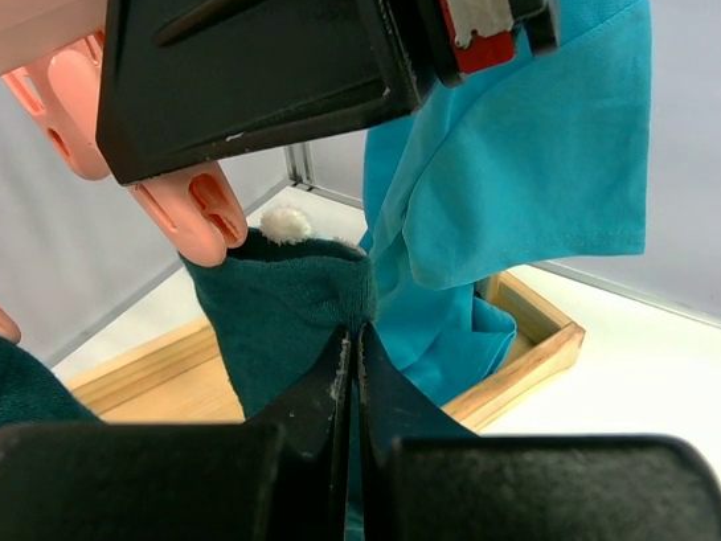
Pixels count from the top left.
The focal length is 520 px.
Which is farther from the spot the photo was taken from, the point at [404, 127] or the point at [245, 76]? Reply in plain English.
The point at [404, 127], by depth.
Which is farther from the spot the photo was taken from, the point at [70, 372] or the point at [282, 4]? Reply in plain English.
The point at [70, 372], by depth.
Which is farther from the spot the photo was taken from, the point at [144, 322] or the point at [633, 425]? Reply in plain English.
The point at [144, 322], by depth.
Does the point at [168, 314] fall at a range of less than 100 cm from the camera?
yep
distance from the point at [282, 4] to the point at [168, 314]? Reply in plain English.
They're about 57.3 cm apart.
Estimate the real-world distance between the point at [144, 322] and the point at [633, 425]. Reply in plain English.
My estimate is 51.7 cm.
